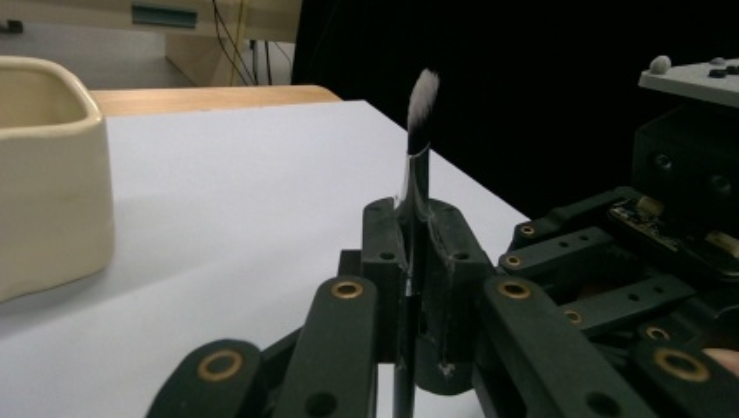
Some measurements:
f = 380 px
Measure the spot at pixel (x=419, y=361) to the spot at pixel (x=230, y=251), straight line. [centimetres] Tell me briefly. It comes to 22.9 cm.
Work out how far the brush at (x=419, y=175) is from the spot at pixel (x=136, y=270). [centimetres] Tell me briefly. Best guess: 23.6 cm.
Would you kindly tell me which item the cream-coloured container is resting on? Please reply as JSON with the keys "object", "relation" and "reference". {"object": "cream-coloured container", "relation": "on", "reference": "white surface"}
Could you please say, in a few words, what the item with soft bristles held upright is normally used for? Applying makeup or paint
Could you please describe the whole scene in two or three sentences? A dark mechanical gripper holds a slim brush upright, with its pale, dark-based bristles pointing up. Behind it is a white surface with a cream-coloured container at the left, and a wooden edge shows beyond. The background on the right is mostly black, with some cables and pale furniture at the upper left.
